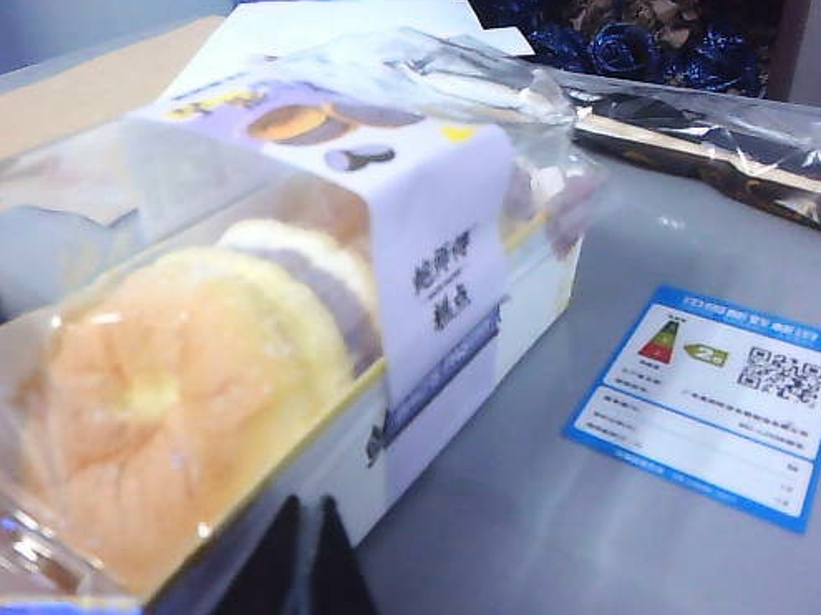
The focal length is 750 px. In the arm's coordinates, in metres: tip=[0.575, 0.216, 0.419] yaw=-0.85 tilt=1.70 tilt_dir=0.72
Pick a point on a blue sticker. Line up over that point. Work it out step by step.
Blue sticker: pixel (710, 398)
Going straight down, the gripper lands: below the picture
Error right in the picture ≈ 0.079 m
Error up in the picture ≈ 0.064 m
Picture right, in the arm's axes = (cos(yaw), sin(yaw)) = (cos(-0.85), sin(-0.85)) = (0.660, -0.751)
Picture up, in the arm's axes = (-sin(yaw), cos(yaw)) = (0.751, 0.660)
Move = error right × picture right + error up × picture up = 0.079 × (0.660, -0.751) + 0.064 × (0.751, 0.660) = (0.100, -0.017) m
Goal = tip + move = (0.575, 0.216) + (0.100, -0.017) = (0.675, 0.199) m
Length of the move = √(0.100² + (-0.017)²) = 0.101 m
Lined up to begin with (within 0.02 m)? 0.101 ≥ 0.02, so no
